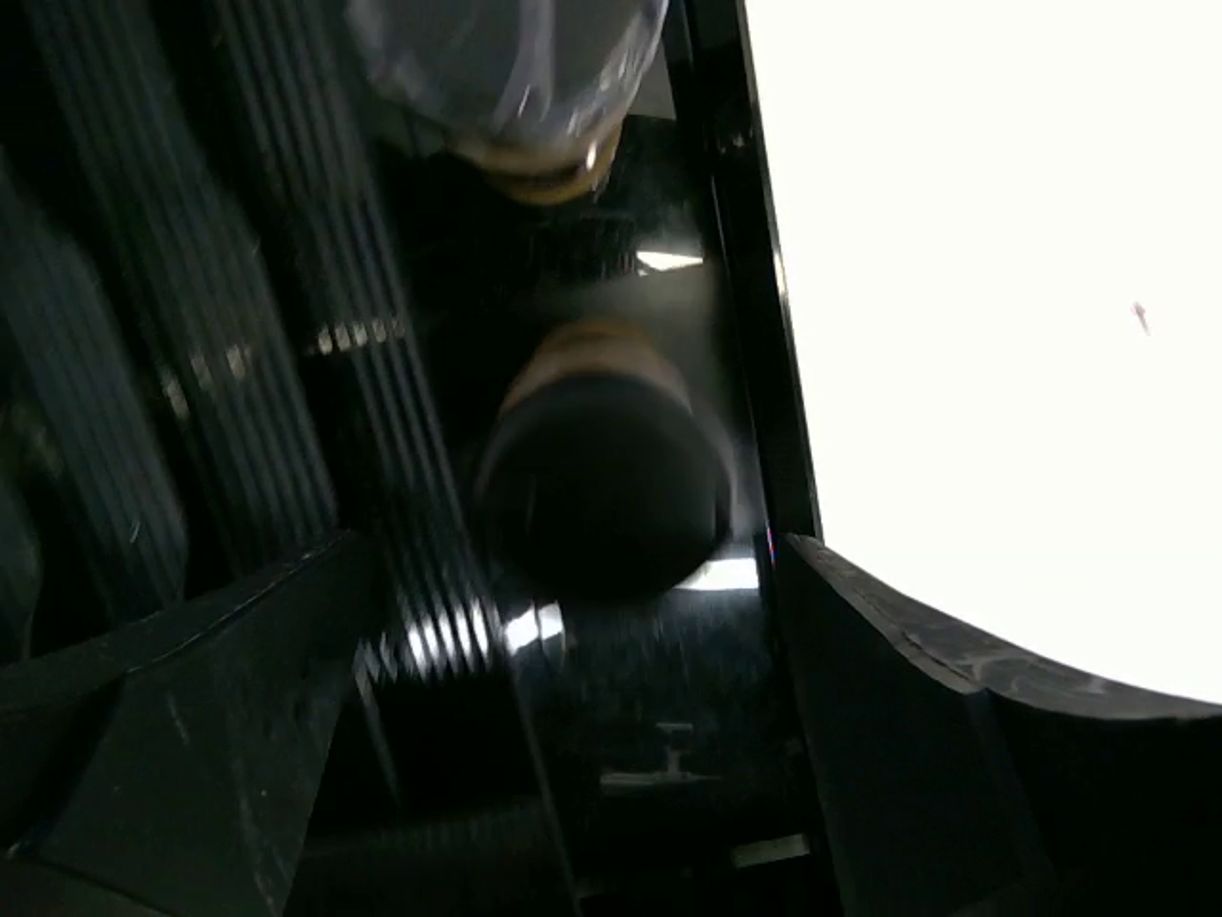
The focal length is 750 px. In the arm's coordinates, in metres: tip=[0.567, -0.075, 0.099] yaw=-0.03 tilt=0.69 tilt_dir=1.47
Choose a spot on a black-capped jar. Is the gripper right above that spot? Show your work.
Black-capped jar: at (604, 476)
Spot straight below the gripper: (569, 550)
Gap right in the image ~ 0.004 m
Gap up in the image ~ 0.022 m
Image right, in the arm's axes = (cos(yaw), sin(yaw)) = (cos(-0.03), sin(-0.03)) = (1.000, -0.030)
Image up, in the arm's axes = (-sin(yaw), cos(yaw)) = (0.030, 1.000)
Move = gap right * image right + gap up * image up = 0.004 * (1.000, -0.030) + 0.022 * (0.030, 1.000) = (0.005, 0.022) m
Target = tip + move = (0.567, -0.075) + (0.005, 0.022) = (0.572, -0.053) m
Length of the move = sqrt(0.005**2 + 0.022**2) = 0.023 m
Lined up (within 0.02 m)? 0.023 >= 0.02, so no
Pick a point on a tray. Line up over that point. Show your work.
Tray: at (285, 287)
Spot straight below the gripper: (569, 550)
Gap right in the image ~ -0.074 m
Gap up in the image ~ 0.053 m
Image right, in the arm's axes = (cos(yaw), sin(yaw)) = (cos(-0.03), sin(-0.03)) = (1.000, -0.030)
Image up, in the arm's axes = (-sin(yaw), cos(yaw)) = (0.030, 1.000)
Move = gap right * image right + gap up * image up = -0.074 * (1.000, -0.030) + 0.053 * (0.030, 1.000) = (-0.072, 0.055) m
Target = tip + move = (0.567, -0.075) + (-0.072, 0.055) = (0.495, -0.020) m
Length of the move = sqrt((-0.072)**2 + 0.055**2) = 0.091 m
Lined up before the move (within 0.02 m)? 0.091 >= 0.02, so no
